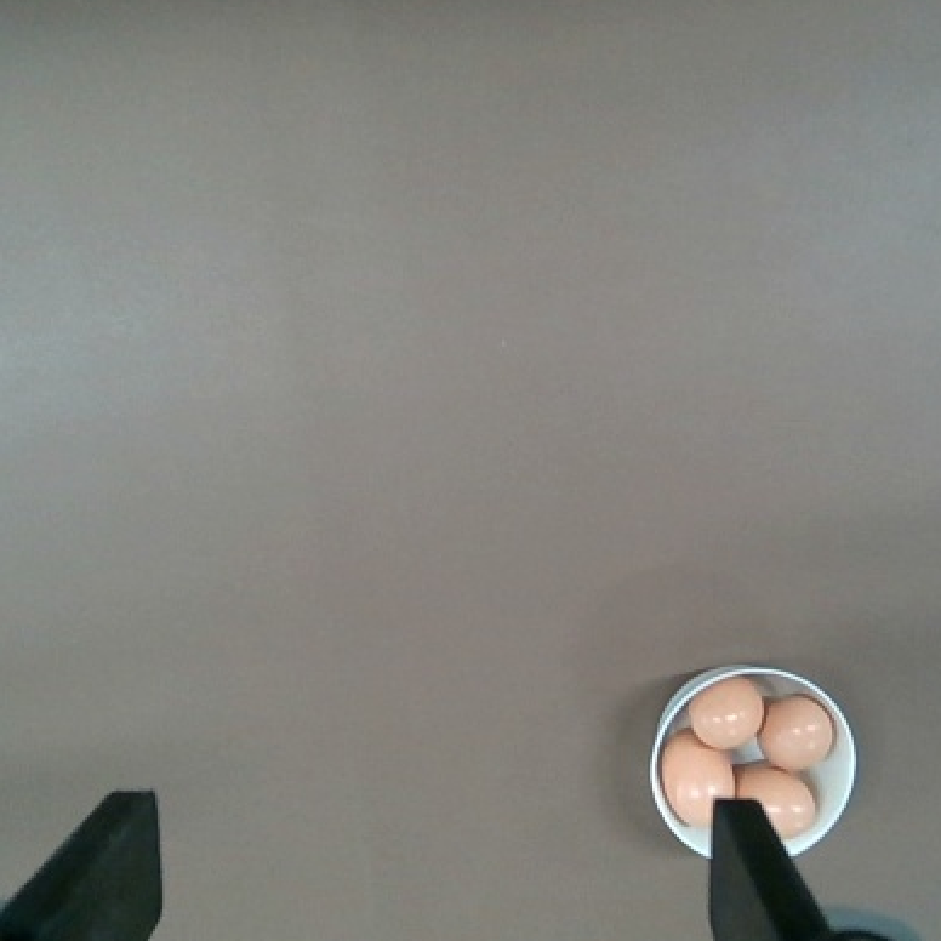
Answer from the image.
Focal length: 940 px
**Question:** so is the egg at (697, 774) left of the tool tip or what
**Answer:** No.

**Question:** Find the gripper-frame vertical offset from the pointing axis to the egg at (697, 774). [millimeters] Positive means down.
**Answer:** 151

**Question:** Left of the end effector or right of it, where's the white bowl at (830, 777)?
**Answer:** right

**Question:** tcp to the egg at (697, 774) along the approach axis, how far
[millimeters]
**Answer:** 351

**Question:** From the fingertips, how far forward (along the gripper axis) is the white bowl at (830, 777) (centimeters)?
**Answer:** 35.8

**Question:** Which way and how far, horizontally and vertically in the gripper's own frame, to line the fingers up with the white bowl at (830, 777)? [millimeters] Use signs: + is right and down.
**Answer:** [202, 157]

